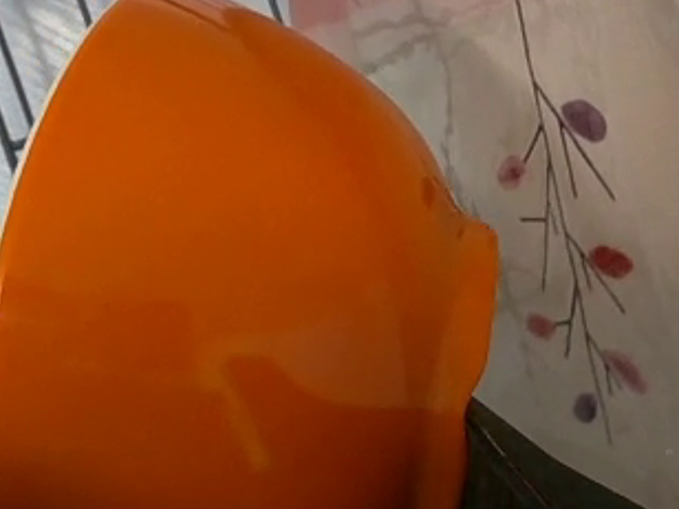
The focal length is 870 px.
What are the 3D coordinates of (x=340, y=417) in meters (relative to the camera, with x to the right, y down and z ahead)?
(0.000, 0.020, 0.104)

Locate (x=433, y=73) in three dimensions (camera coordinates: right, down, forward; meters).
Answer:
(0.021, -0.041, 0.202)

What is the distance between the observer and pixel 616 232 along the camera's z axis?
156mm

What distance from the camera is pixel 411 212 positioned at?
0.382 feet

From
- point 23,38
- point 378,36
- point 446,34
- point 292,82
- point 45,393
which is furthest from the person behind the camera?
point 23,38

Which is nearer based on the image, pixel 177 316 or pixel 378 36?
pixel 177 316

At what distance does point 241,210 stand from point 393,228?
2.1 cm

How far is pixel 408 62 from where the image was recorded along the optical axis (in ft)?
0.69

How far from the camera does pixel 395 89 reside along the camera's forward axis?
0.22 meters

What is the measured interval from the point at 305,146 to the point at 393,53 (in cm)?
11.6

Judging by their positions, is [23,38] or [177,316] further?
[23,38]

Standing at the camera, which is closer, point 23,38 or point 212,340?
point 212,340

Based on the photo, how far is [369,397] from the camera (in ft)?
0.35

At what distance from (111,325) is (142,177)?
17 millimetres

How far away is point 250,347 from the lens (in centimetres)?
9.8

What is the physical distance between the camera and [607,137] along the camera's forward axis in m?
0.15

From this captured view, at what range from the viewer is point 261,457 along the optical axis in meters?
0.10

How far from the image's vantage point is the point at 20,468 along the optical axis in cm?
9.0

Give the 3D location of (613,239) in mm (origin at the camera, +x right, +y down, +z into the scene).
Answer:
(48, -3, 157)

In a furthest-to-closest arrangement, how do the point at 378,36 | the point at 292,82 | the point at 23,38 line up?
the point at 23,38 → the point at 378,36 → the point at 292,82

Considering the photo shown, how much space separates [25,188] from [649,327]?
11.1 cm

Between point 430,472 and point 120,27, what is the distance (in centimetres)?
7.0

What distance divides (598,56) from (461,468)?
0.232 feet
